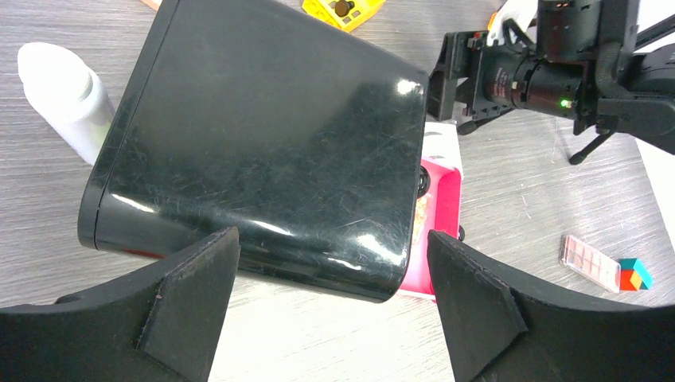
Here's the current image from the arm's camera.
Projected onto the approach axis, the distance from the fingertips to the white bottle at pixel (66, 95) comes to 10.5 cm.
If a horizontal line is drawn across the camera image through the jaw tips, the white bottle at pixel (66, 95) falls above it.
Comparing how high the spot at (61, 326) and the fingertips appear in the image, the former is lower.
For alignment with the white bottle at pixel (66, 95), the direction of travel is left.
